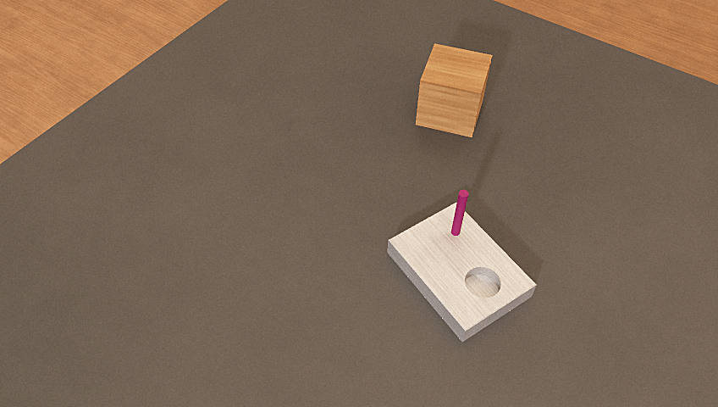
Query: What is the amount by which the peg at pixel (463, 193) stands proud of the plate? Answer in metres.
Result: about 0.03m
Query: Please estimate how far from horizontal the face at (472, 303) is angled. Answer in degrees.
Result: about 0 deg
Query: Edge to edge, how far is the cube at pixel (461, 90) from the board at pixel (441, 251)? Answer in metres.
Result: about 0.06m
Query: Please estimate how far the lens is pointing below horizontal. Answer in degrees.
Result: about 52 deg
